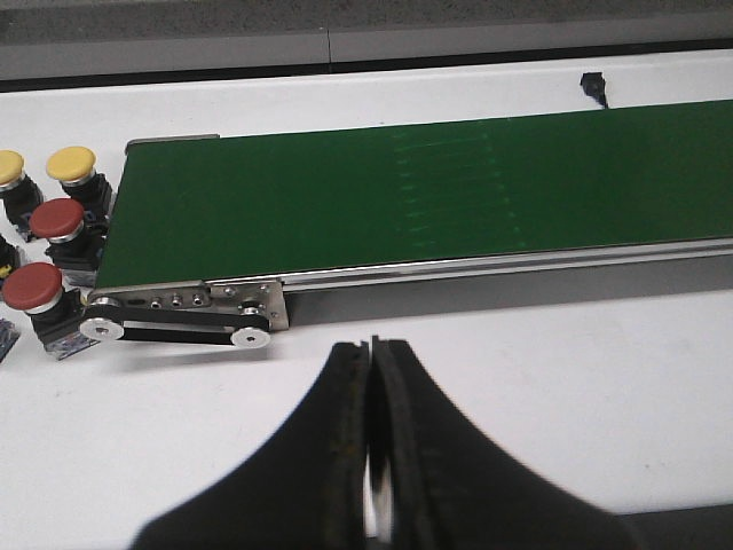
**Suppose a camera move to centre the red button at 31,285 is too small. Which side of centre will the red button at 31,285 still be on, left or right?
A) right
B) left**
B) left

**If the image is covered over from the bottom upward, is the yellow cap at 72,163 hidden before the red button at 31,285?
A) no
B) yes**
A) no

